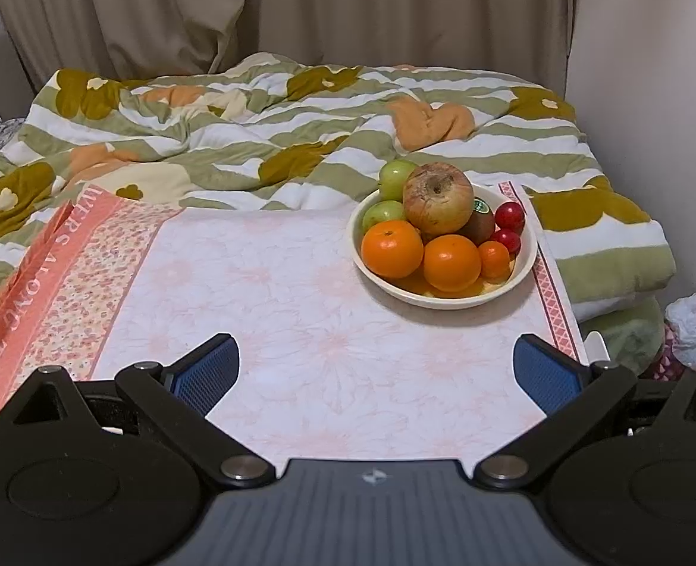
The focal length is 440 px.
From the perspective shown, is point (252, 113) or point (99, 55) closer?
point (252, 113)

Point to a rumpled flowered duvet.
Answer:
(247, 135)

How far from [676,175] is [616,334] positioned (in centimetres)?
43.4

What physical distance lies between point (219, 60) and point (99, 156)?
0.620 m

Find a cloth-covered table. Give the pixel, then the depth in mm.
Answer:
[306,296], 450 mm

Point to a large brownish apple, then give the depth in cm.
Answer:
[438,198], 40.9 cm

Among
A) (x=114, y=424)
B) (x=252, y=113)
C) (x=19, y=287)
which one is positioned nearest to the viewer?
(x=114, y=424)

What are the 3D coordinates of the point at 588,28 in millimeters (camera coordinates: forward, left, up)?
(1031, -722, 750)

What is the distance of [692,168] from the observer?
27.84 inches

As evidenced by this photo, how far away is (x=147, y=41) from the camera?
127.4cm

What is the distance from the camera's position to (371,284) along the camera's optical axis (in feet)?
1.496

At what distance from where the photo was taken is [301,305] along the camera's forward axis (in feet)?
1.458

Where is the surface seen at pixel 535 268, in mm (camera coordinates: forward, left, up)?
(448, -200, 13)

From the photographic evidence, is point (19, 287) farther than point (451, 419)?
Yes

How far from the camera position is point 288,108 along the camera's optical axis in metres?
1.162

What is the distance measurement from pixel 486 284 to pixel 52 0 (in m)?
1.778

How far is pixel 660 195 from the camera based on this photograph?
84.3 cm

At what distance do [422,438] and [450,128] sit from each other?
845mm

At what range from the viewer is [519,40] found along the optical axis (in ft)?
4.363

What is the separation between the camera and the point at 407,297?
39.8cm
